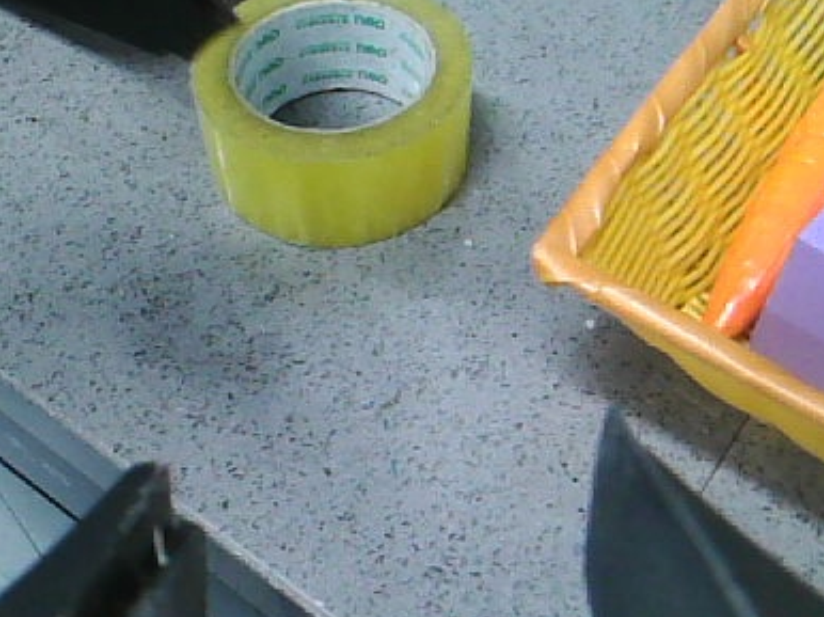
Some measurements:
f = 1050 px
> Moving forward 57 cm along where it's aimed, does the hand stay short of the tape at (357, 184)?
Nope
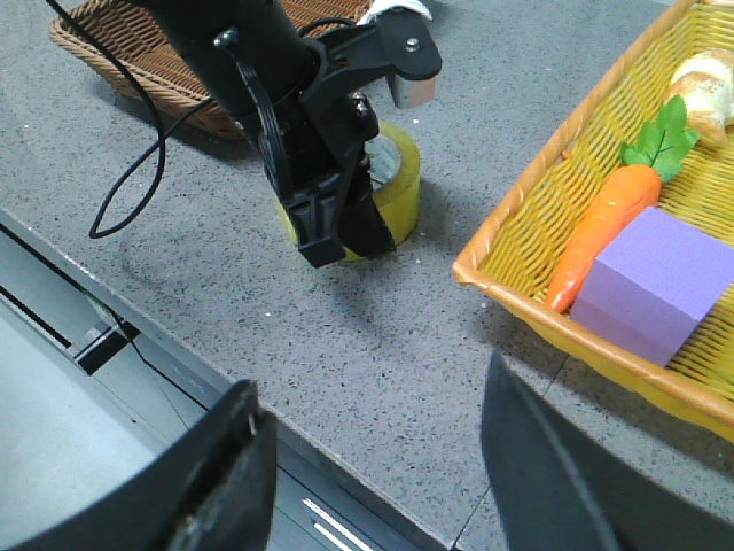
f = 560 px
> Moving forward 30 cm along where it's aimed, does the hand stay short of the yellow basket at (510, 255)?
Nope
